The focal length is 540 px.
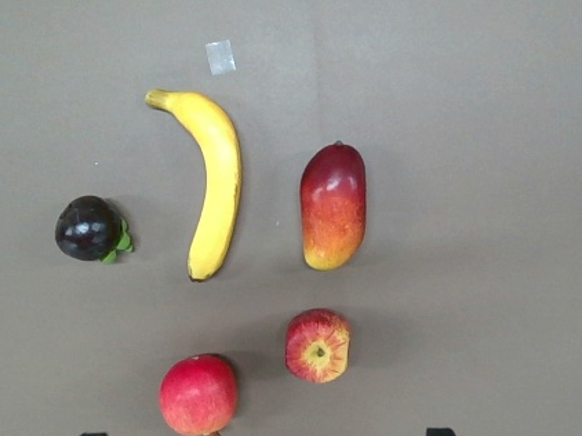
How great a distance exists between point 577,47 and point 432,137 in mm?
164

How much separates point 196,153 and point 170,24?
12.5 cm

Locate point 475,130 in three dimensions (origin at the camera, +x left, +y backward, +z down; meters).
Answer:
(-0.183, -0.531, -0.087)

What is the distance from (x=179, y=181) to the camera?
0.544m

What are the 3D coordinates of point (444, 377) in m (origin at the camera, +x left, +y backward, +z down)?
(-0.167, -0.567, 0.173)

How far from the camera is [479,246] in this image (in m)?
0.546

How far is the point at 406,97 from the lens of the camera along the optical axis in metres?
0.528

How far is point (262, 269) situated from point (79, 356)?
22.0cm

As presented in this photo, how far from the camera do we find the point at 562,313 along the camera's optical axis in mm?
554

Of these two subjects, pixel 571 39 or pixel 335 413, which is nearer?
pixel 571 39

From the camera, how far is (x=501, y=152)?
0.533m

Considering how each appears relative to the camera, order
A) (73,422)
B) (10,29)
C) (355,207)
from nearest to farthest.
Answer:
(355,207) → (10,29) → (73,422)

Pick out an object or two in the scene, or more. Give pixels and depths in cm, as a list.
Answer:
- red mango (334,204): 48.7 cm
- round red fruit (199,395): 50.8 cm
- dark purple fruit (87,226): 49.4 cm
- yellow banana (217,180): 50.8 cm
- red-yellow apple (317,345): 50.3 cm

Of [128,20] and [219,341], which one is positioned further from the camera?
[219,341]

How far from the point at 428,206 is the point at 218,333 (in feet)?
0.838

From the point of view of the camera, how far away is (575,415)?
57.0 cm

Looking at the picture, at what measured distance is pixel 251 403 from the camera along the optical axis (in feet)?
1.887

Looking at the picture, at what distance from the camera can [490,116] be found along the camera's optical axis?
1.733ft
